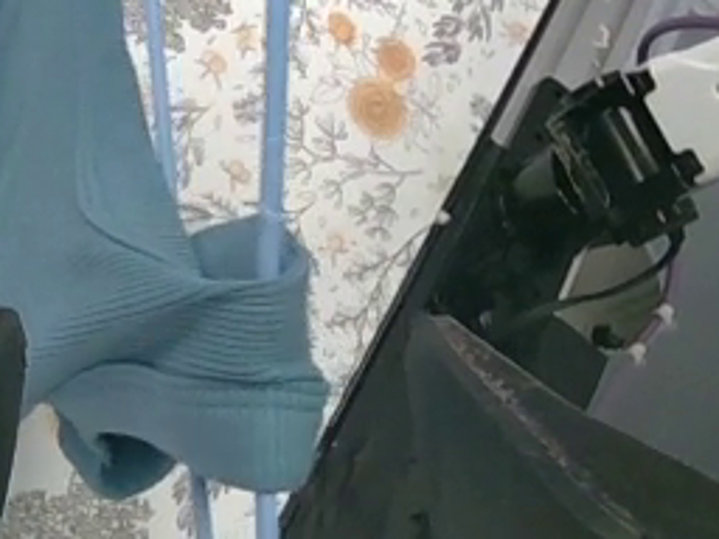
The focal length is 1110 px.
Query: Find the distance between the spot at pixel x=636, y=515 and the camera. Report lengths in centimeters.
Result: Approximately 8.4 cm.
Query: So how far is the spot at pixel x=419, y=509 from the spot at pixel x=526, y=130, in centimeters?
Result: Approximately 25.7 cm.
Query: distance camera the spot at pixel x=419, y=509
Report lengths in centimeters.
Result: Approximately 59.6 cm.
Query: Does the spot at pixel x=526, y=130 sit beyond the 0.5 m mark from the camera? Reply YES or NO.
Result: YES.
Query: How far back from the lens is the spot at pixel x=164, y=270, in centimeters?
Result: Approximately 19.6 cm.
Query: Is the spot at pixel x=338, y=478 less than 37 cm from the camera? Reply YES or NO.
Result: NO.
